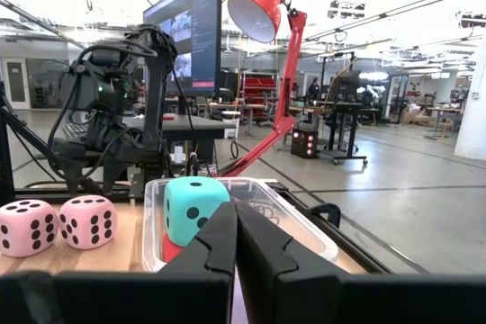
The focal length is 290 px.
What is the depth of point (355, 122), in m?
4.633
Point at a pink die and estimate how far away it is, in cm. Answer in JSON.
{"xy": [24, 220], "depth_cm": 48.8}
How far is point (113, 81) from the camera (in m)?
0.510
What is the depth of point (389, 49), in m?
5.741
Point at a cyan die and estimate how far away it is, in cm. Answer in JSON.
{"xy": [194, 193], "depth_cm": 38.3}
